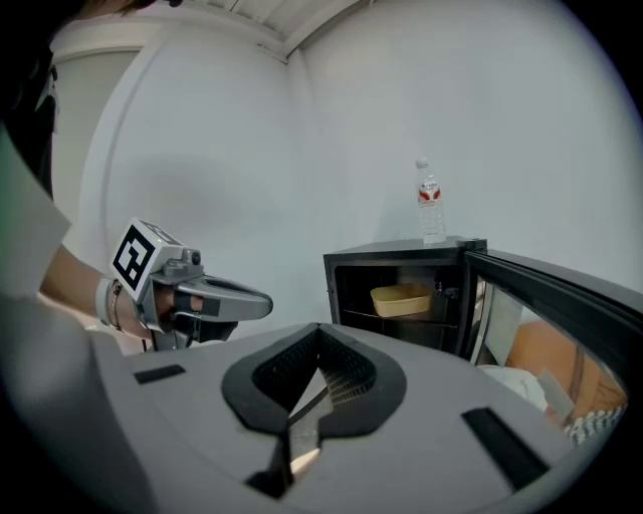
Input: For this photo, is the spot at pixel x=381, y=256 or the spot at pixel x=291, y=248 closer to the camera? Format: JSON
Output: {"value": "spot at pixel x=381, y=256"}
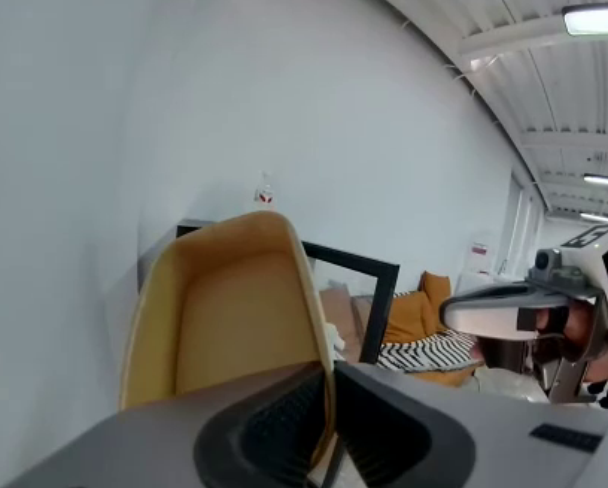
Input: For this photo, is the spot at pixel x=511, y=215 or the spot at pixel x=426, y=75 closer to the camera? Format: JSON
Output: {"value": "spot at pixel x=426, y=75"}
